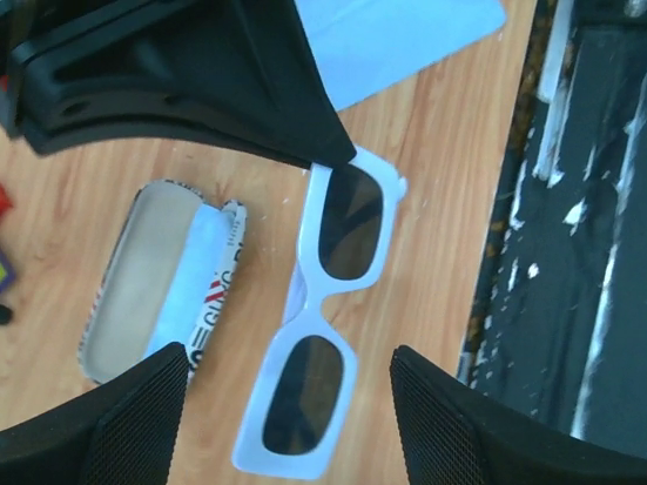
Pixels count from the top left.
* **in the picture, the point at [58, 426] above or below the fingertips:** below
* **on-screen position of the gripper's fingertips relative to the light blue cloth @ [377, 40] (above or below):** below
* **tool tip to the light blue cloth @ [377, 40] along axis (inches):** 12.1
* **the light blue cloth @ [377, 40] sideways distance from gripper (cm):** right by 6.2
